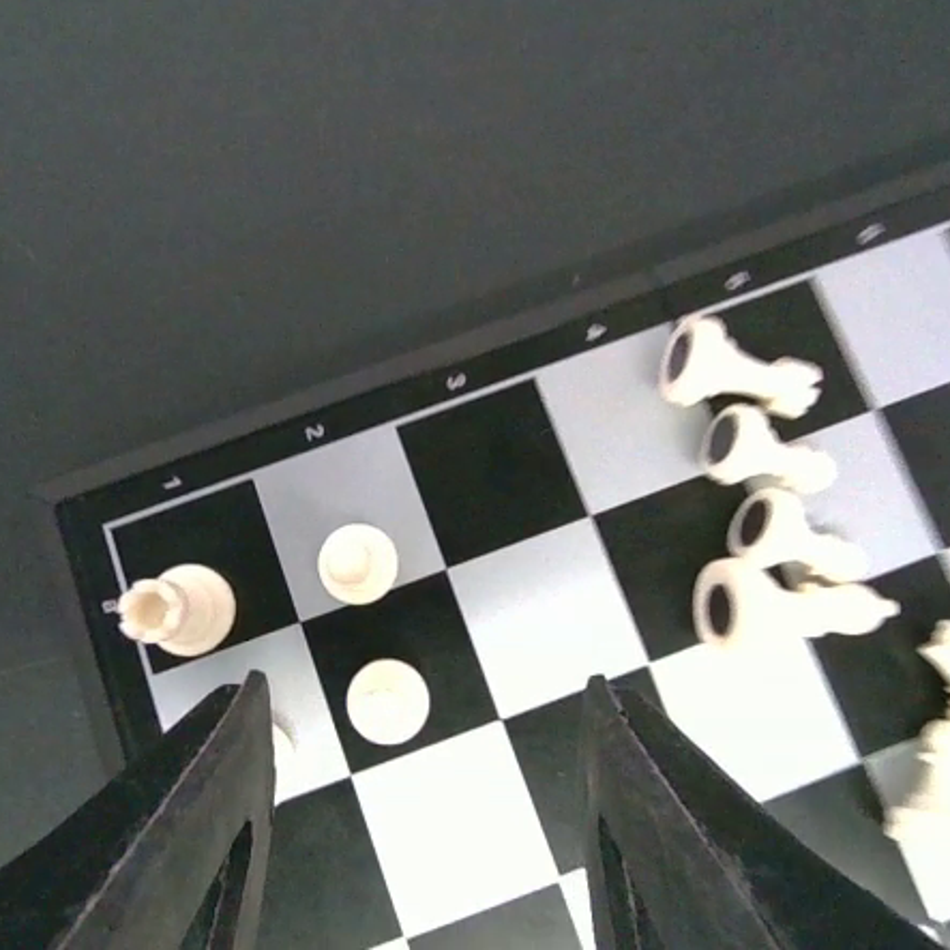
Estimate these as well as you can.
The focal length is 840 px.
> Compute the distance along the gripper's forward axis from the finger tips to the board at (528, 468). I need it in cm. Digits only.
8.3
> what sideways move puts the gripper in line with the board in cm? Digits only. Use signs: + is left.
-2.0
